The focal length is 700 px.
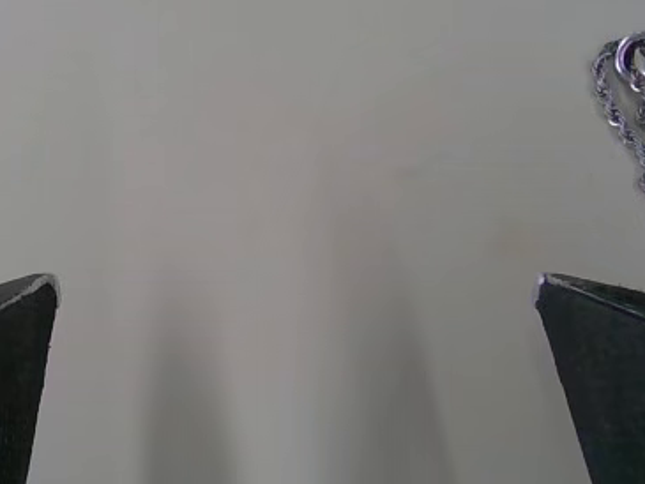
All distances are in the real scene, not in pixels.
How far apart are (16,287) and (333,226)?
79mm

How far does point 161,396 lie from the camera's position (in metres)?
0.145

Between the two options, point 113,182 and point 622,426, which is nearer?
point 622,426

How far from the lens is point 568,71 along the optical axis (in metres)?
0.164

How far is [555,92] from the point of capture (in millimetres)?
162

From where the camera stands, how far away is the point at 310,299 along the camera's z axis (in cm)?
15.0

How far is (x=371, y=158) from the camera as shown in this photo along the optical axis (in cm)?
15.9

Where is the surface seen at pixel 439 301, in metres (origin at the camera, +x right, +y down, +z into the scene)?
(0.024, 0.012, 0.148)

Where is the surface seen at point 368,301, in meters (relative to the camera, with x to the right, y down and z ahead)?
(0.009, 0.012, 0.149)

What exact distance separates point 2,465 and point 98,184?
3.86 inches

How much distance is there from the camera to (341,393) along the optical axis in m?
0.143

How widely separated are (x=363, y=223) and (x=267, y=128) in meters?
0.032

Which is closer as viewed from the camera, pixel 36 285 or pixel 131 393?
pixel 36 285

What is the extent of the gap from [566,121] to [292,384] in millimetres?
83

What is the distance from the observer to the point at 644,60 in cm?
16.2

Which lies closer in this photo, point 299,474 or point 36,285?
point 36,285

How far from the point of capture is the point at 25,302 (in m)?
0.084

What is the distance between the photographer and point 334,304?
149 millimetres

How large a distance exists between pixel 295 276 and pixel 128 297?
0.124 feet

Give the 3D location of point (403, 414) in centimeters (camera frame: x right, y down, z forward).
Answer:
(1.6, 3.4, 14.1)

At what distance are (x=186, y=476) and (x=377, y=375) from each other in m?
0.044
